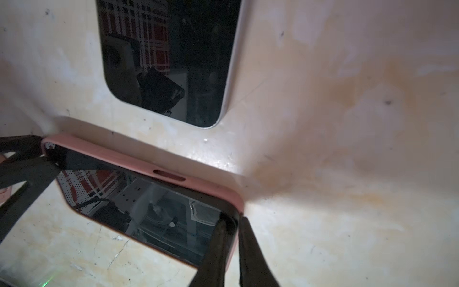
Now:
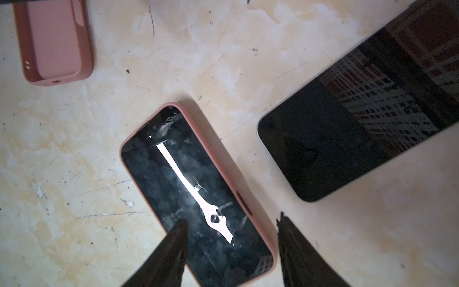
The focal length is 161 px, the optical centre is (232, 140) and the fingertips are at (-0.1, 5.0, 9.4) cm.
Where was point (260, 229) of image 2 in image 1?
[203, 185]
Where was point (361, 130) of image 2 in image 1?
out of view
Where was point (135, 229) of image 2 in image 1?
[139, 252]
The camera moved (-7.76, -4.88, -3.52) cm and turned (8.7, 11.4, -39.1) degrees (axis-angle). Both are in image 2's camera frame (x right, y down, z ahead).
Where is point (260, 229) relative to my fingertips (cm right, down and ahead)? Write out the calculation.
Match in image 1: (203, 185)
Lens distortion: small
Corrected for the turn = (203, 185) rotated by (-8.7, -11.4, 39.1) degrees = (135, 171)
Shift in x = 135 − 260 = -125 px
Pixels from centre = 135 − 232 = -97 px
Depth = (focal length × move right − pixels from centre × move ahead) / shift = (161 × (-7.76) − (-97) × (-3.52)) / (-125) = (-1249.36 − 341.44) / (-125) = -1590.8 / (-125) = 12.7 cm
Right of the camera ≈ 2.2 cm
Down from the camera ≈ 6.6 cm
From the fingertips = (right, down, depth) − fingertips = (2.2, 6.6, 12.7) − (-0.1, 5.0, 9.4) = (2.3, 1.6, 3.3) cm
Between the fingers? no
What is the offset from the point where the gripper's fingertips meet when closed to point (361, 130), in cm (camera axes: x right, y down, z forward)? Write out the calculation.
Match in image 1: out of view, so can't triangulate
Estimated depth ≈ 10.6 cm
Right of the camera = (x − centre x) × depth / focal length = (361 − 232) × 10.6 / 161 = 8.5 cm
Down from the camera = (y − centre y) × depth / focal length = (130 − 140) × 10.6 / 161 = -0.7 cm
From the fingertips = (right, down, depth) − fingertips = (8.5, -0.7, 10.6) − (-0.1, 5.0, 9.4) = (8.6, -5.7, 1.2) cm
Between the fingers? no
